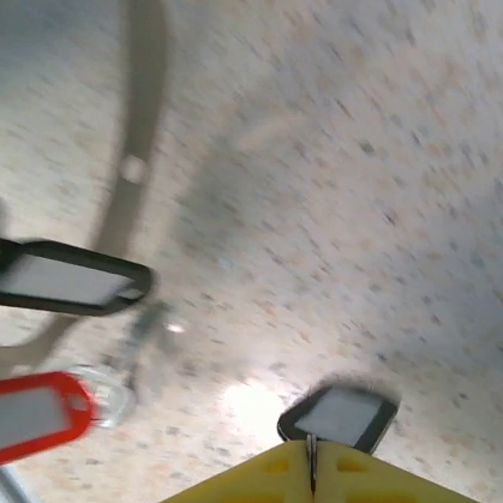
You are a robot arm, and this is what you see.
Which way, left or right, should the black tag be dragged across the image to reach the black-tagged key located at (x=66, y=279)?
left
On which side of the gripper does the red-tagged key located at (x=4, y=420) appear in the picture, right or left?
left
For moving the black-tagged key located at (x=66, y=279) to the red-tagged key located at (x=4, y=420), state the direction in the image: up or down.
down
